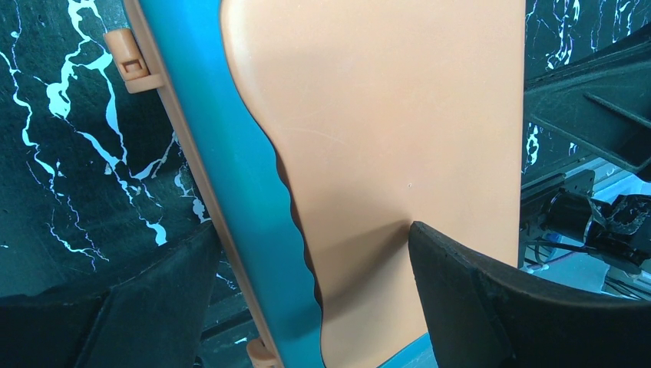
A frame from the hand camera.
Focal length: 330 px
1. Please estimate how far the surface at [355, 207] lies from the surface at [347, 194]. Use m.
Somewhere around 0.007 m.
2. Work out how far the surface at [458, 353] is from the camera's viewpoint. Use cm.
The surface at [458, 353] sits about 9.5 cm away.
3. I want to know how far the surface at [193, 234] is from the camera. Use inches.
4.7 in.
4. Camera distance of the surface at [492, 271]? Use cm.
8.6 cm.
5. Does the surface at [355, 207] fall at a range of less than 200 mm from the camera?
yes
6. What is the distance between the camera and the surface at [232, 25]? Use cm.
It's about 9.1 cm away.
